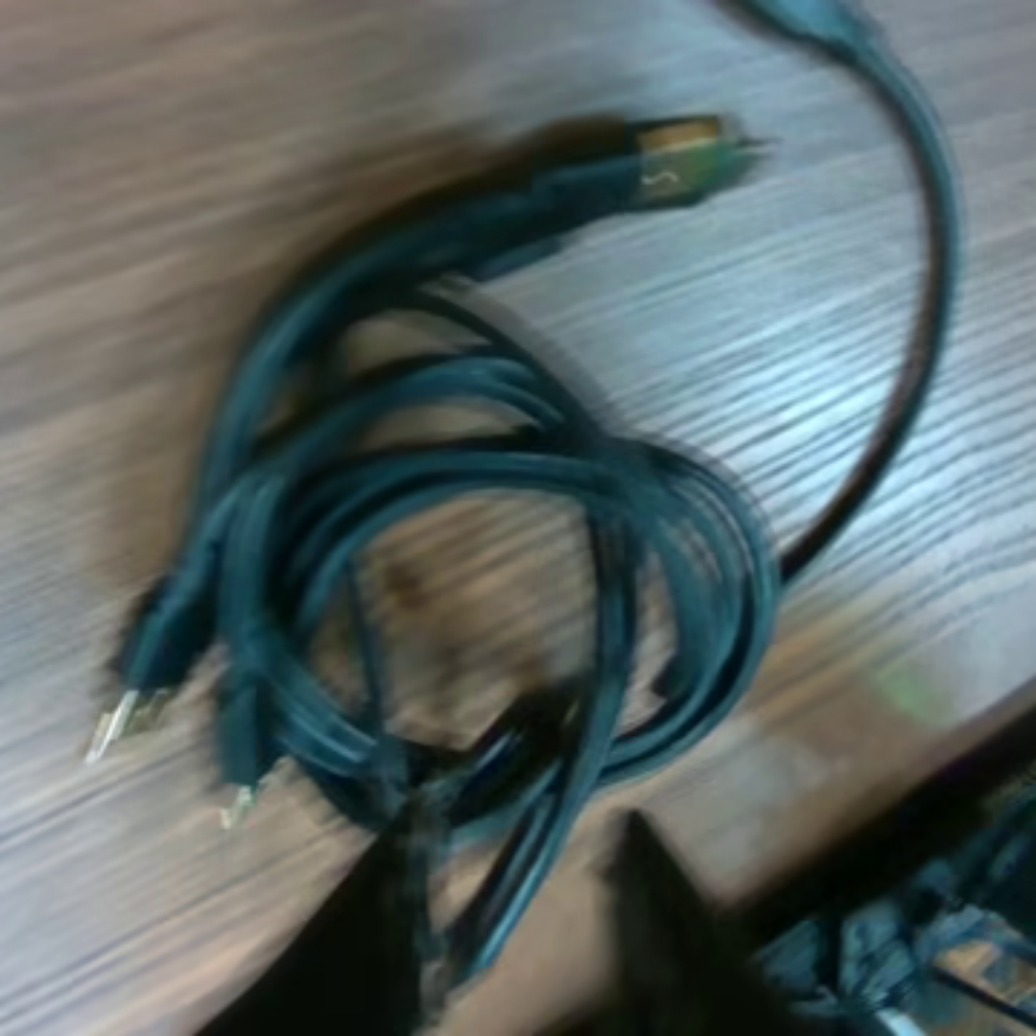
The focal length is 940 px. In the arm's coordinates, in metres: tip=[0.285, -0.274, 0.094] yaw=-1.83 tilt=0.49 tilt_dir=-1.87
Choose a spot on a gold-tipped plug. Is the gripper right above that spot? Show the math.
Gold-tipped plug: at (694, 153)
Spot straight below the gripper: (281, 486)
Offset right in the image ≈ 0.089 m
Offset up in the image ≈ 0.054 m
Image right, in the arm's axes = (cos(yaw), sin(yaw)) = (cos(-1.83), sin(-1.83)) = (-0.256, -0.967)
Image up, in the arm's axes = (-sin(yaw), cos(yaw)) = (0.967, -0.256)
Move = offset right × image right + offset up × image up = 0.089 × (-0.256, -0.967) + 0.054 × (0.967, -0.256) = (0.029, -0.100) m
Target = tip + move = (0.285, -0.274) + (0.029, -0.100) = (0.314, -0.374) m
Length of the move = √(0.029² + (-0.100)²) = 0.104 m
Lined up (within 0.02 m)? 0.104 ≥ 0.02, so no
